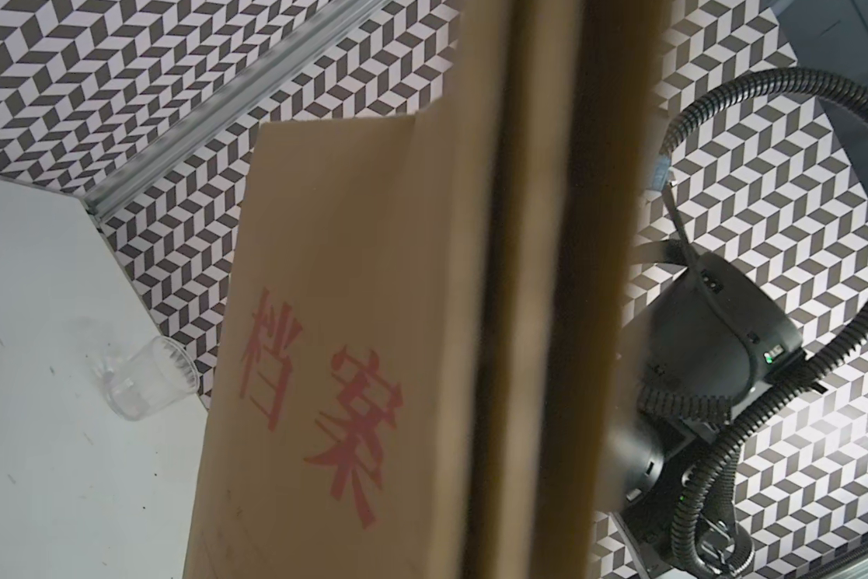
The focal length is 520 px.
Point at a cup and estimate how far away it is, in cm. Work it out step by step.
Position in the image: (156, 378)
Endpoints: (135, 353), (163, 407)
Size in the image = sqrt((163 - 135)**2 + (407 - 353)**2) = 61 px
Real size ~ 6.6 cm
Distance = focal length * real size / size in the image = 520 * 6.6 / 61 = 56.3 cm
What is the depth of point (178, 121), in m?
0.73
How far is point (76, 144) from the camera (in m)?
0.65
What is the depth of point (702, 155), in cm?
68.7
